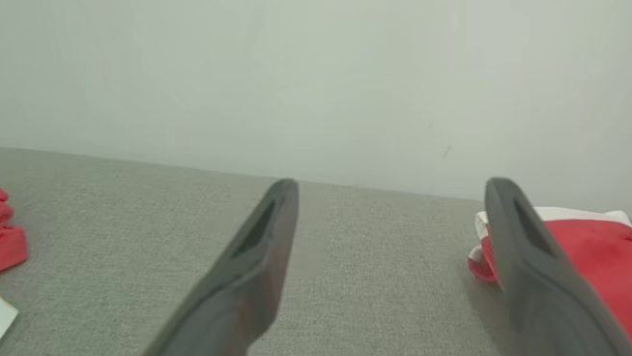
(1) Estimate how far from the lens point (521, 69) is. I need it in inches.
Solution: Approximately 23.2 in
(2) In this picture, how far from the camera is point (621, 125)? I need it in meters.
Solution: Approximately 0.617 m
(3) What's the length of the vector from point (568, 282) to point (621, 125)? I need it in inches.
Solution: Approximately 26.8 in
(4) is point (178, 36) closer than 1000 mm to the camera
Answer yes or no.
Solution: Yes
